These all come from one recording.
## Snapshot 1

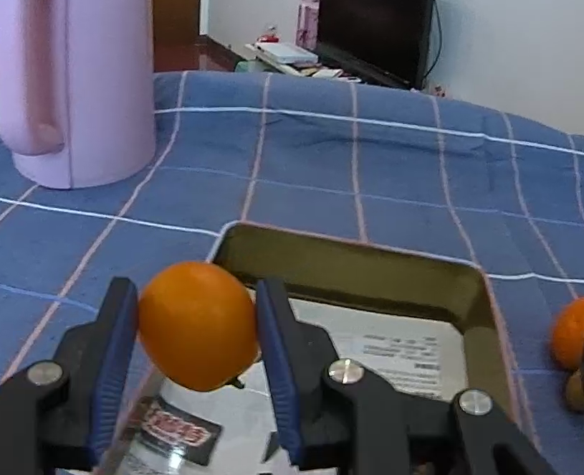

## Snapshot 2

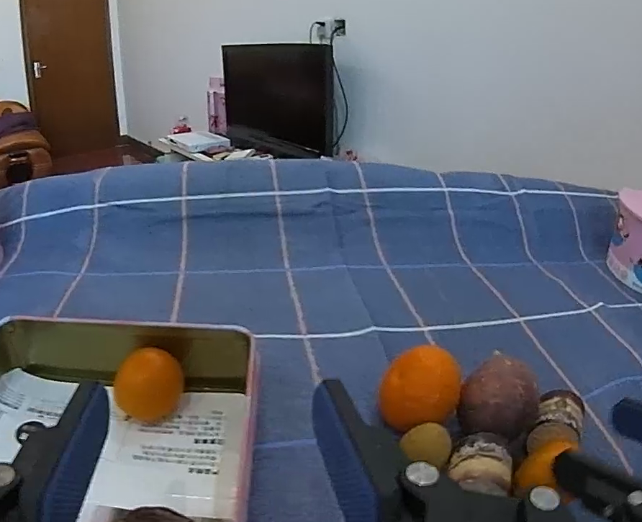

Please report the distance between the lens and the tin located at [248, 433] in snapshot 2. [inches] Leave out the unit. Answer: 6.3
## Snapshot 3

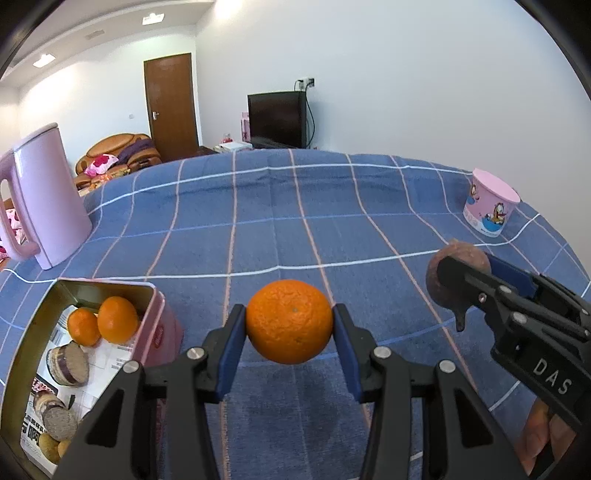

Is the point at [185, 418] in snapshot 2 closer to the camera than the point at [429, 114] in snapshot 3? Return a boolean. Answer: true
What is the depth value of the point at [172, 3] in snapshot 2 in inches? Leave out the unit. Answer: 100.9
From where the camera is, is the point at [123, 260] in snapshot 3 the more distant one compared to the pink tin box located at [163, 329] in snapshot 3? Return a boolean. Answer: true
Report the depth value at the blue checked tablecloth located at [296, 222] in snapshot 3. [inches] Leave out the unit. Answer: 10.9
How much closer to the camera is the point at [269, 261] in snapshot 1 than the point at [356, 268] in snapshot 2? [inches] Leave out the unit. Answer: 5.0
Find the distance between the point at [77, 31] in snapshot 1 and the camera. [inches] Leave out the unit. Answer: 10.1
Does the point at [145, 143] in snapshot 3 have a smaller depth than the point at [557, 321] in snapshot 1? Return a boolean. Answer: false
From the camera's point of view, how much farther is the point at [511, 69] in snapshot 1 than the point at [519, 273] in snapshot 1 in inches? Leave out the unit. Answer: 39.5
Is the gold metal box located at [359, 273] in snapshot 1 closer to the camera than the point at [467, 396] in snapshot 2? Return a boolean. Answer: false
